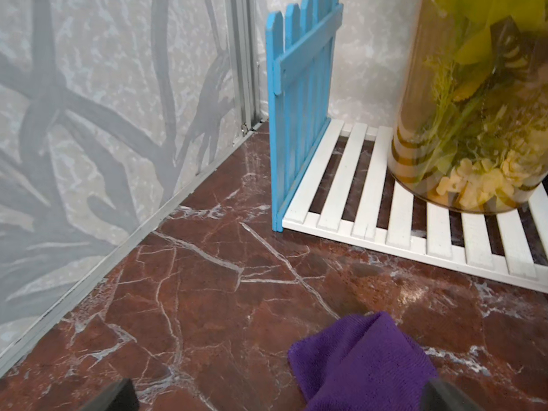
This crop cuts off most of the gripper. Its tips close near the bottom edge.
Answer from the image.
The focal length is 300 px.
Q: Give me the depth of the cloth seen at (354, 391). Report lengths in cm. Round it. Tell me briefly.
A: About 15 centimetres.
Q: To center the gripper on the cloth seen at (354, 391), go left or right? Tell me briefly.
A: For the cloth seen at (354, 391), it's right.
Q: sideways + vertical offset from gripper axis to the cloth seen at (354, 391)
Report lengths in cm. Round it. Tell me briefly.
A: The gripper should go 4 centimetres right and 5 centimetres down.
